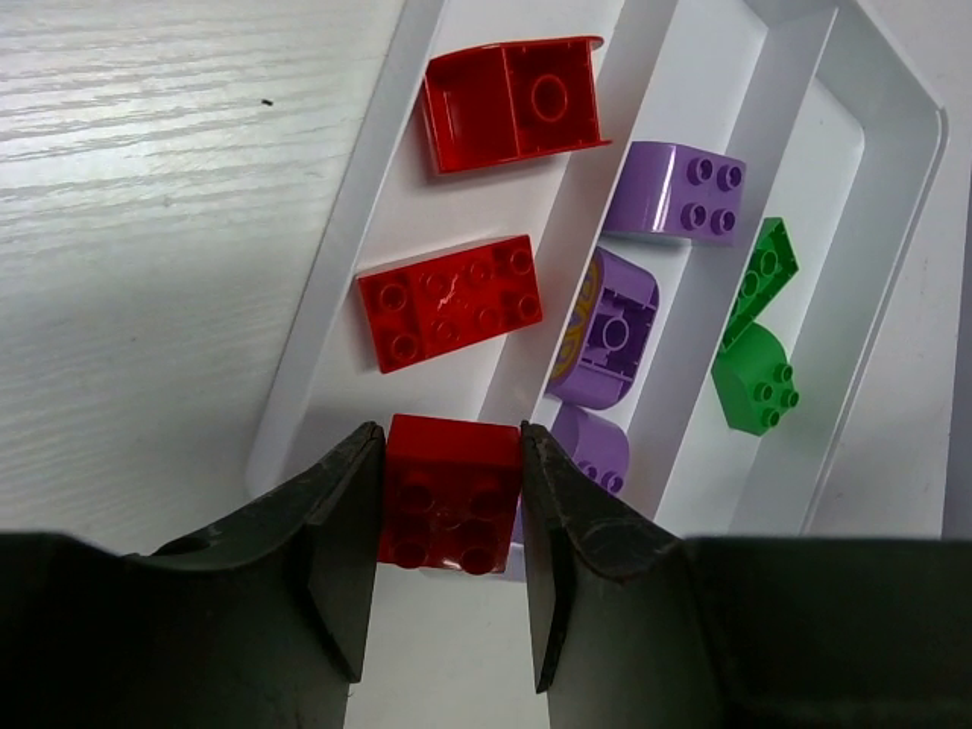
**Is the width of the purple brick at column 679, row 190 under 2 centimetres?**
no

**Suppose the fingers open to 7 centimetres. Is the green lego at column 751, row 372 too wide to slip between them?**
no

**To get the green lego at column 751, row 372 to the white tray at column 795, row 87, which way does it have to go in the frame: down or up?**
up

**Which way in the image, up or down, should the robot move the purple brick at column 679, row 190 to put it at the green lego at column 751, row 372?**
down

